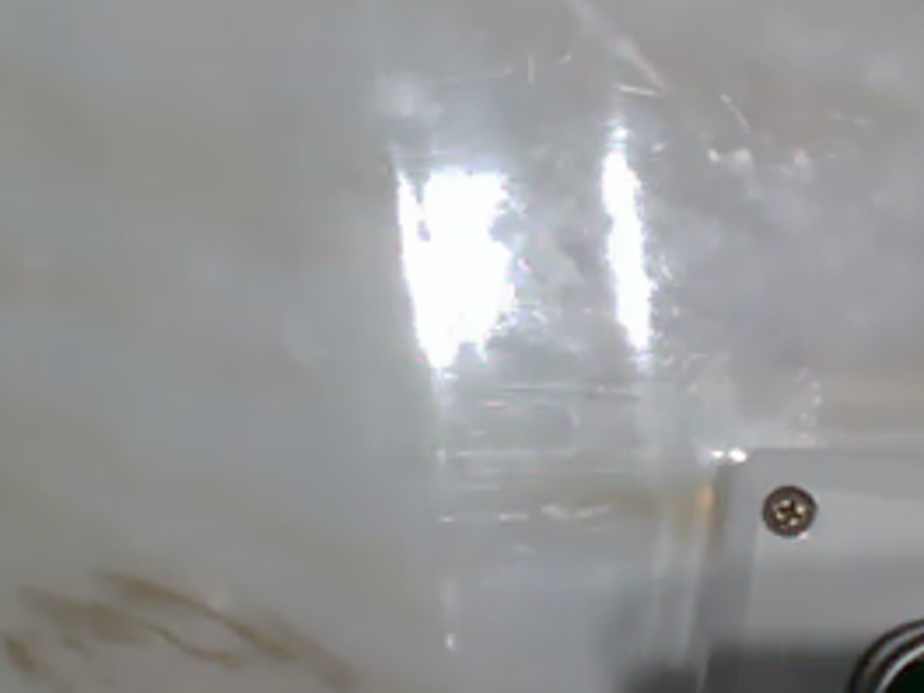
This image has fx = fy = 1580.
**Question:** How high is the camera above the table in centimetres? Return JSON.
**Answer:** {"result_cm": 31.9}

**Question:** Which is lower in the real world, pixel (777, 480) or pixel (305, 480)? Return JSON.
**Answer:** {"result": "pixel (305, 480)"}

